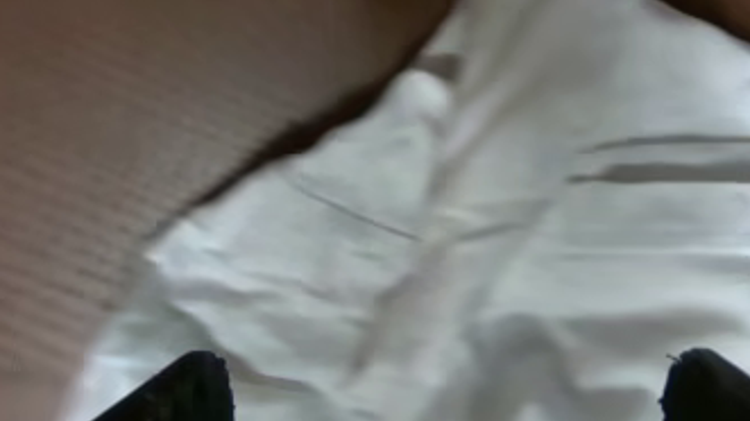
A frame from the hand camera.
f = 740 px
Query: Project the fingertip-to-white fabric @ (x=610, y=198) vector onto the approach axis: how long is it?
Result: 12.3 cm
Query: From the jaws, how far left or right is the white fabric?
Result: right by 4.9 cm
